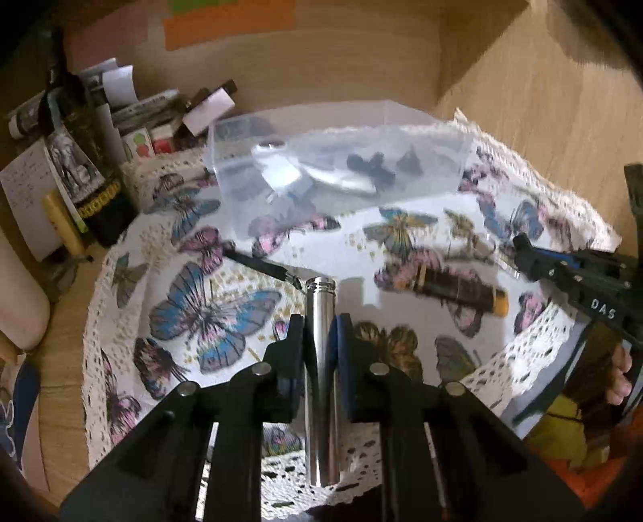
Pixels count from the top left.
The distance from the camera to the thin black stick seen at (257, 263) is 18 cm.
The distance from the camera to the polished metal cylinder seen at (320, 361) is 10 cm.
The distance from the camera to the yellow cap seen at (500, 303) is 14 cm.
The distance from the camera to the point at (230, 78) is 29 cm.
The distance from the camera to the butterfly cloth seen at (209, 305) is 16 cm.
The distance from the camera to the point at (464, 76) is 32 cm.
